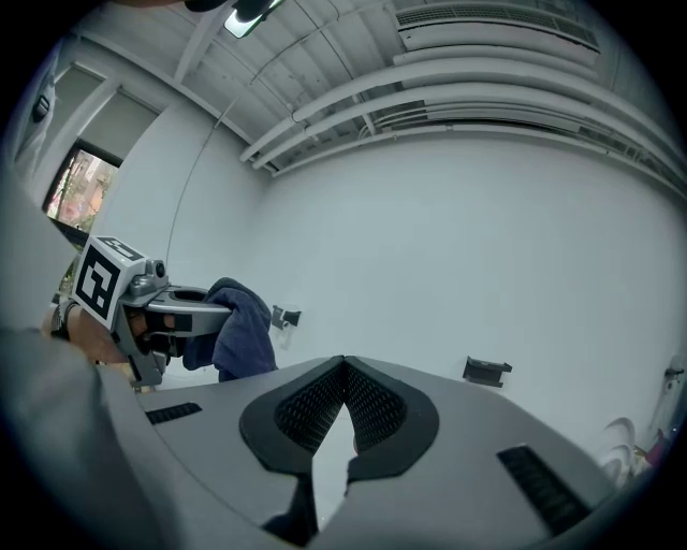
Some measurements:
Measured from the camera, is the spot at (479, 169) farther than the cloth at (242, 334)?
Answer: Yep.
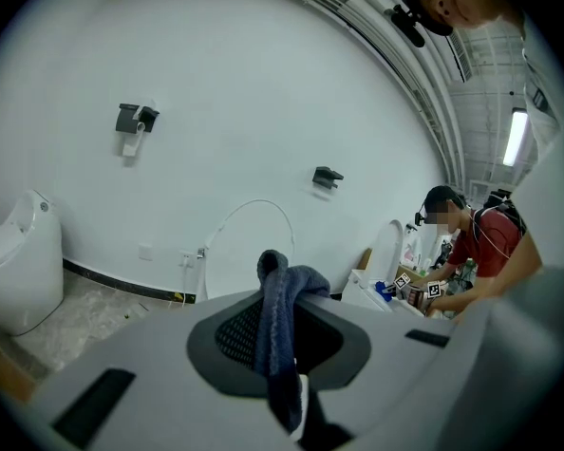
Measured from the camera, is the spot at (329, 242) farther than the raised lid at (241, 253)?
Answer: Yep.
